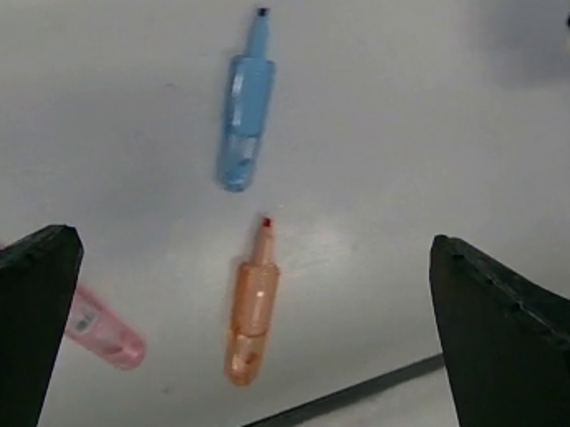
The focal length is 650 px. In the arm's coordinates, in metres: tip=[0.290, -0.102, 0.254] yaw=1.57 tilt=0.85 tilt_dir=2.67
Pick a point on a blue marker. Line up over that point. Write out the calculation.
Blue marker: at (252, 73)
Spot straight below the gripper: (68, 144)
Error right in the image ≈ 0.108 m
Error up in the image ≈ 0.039 m
Image right, in the arm's axes = (cos(yaw), sin(yaw)) = (cos(1.57), sin(1.57)) = (0.001, 1.000)
Image up, in the arm's axes = (-sin(yaw), cos(yaw)) = (-1.000, 0.001)
Move = error right × image right + error up × image up = 0.108 × (0.001, 1.000) + 0.039 × (-1.000, 0.001) = (-0.039, 0.108) m
New position = tip + move = (0.290, -0.102) + (-0.039, 0.108) = (0.251, 0.006) m
Distance to move = √((-0.039)² + 0.108²) = 0.115 m
Lined up before moving (within 0.02 m)? 0.115 ≥ 0.02, so no
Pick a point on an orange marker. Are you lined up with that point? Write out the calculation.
Orange marker: at (256, 277)
Spot straight below the gripper: (68, 144)
Error right in the image ≈ 0.114 m
Error up in the image ≈ -0.092 m
Image right, in the arm's axes = (cos(yaw), sin(yaw)) = (cos(1.57), sin(1.57)) = (0.001, 1.000)
Image up, in the arm's axes = (-sin(yaw), cos(yaw)) = (-1.000, 0.001)
Move = error right × image right + error up × image up = 0.114 × (0.001, 1.000) + (-0.092) × (-1.000, 0.001) = (0.092, 0.114) m
New position = tip + move = (0.290, -0.102) + (0.092, 0.114) = (0.382, 0.012) m
Distance to move = √(0.092² + 0.114²) = 0.146 m
Lined up (within 0.02 m)? 0.146 ≥ 0.02, so no
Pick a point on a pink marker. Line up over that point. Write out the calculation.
Pink marker: at (98, 330)
Spot straight below the gripper: (68, 144)
Error right in the image ≈ 0.011 m
Error up in the image ≈ -0.109 m
Image right, in the arm's axes = (cos(yaw), sin(yaw)) = (cos(1.57), sin(1.57)) = (0.001, 1.000)
Image up, in the arm's axes = (-sin(yaw), cos(yaw)) = (-1.000, 0.001)
Move = error right × image right + error up × image up = 0.011 × (0.001, 1.000) + (-0.109) × (-1.000, 0.001) = (0.109, 0.011) m
New position = tip + move = (0.290, -0.102) + (0.109, 0.011) = (0.399, -0.091) m
Distance to move = √(0.109² + 0.011²) = 0.110 m
Lined up before moving (within 0.02 m)? 0.110 ≥ 0.02, so no
